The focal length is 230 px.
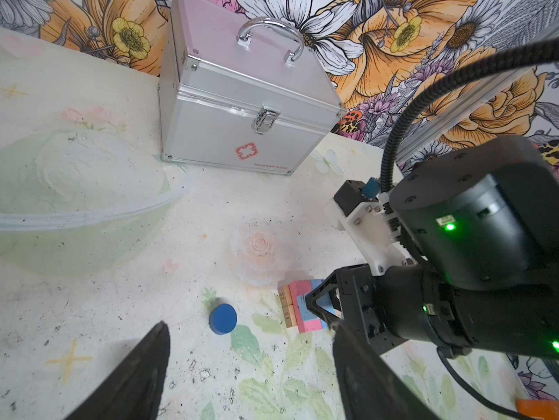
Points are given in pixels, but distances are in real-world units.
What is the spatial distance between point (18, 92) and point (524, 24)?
0.963m

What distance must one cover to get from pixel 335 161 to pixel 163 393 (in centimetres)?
54.3

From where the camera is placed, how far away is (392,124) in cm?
75.2

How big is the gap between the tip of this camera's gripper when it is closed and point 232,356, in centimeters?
21.3

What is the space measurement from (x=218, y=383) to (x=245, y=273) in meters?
0.121

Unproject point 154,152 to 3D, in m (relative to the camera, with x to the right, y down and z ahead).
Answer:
(-0.193, -0.084, 0.341)

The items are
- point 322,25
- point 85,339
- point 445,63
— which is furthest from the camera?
point 445,63

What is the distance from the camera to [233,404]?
0.252 meters

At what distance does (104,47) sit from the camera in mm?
372

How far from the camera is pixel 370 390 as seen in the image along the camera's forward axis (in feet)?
0.241

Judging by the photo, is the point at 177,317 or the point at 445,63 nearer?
the point at 177,317

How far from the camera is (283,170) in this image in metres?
0.460

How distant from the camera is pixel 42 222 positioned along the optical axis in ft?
0.742

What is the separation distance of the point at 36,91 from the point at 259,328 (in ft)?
1.403

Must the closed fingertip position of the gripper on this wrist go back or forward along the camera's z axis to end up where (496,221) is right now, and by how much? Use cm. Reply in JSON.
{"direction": "forward", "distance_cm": 3.5}

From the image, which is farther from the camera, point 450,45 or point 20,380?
point 450,45

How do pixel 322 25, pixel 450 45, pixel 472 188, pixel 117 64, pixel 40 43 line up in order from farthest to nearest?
pixel 450 45, pixel 322 25, pixel 117 64, pixel 40 43, pixel 472 188

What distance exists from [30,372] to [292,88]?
0.387m

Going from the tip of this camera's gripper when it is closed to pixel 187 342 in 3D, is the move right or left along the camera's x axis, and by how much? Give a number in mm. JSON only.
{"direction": "left", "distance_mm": 90}

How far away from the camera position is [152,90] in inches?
15.67

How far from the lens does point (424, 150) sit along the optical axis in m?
0.829

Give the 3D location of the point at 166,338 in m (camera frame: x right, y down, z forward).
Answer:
(-0.045, 0.047, 0.089)

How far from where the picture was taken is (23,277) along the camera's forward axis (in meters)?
0.200

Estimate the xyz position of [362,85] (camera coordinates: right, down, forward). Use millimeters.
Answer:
(199, -287, 596)

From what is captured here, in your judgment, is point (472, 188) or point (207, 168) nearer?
point (472, 188)

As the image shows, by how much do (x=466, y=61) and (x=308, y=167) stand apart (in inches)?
18.50

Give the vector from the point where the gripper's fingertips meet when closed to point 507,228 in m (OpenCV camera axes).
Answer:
(0.123, -0.040, 0.036)
